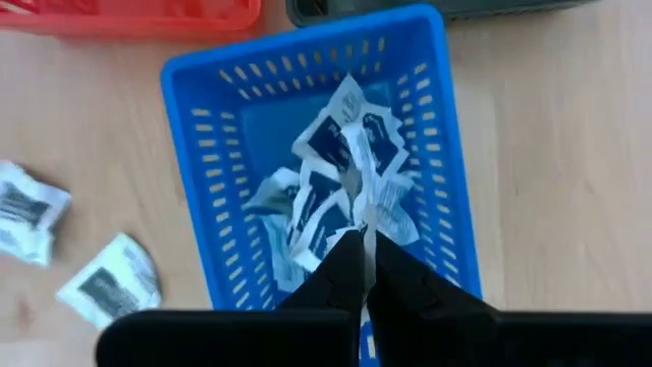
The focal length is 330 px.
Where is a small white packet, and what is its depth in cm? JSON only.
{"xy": [112, 290], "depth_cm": 20.1}
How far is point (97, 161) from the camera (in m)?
0.20
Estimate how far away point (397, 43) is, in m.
0.14
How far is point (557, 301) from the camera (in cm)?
19.4
